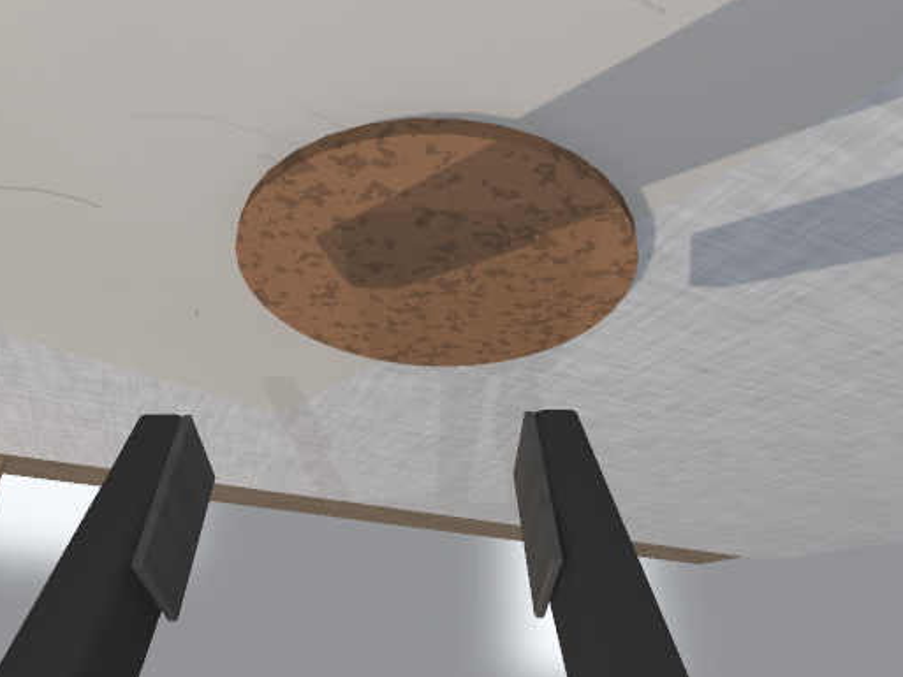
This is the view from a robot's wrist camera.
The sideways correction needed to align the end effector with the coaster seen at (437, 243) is 0.7 in to the right.
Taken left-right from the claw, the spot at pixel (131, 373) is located 3.4 in to the left.
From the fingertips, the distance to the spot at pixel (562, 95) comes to 3.1 in.
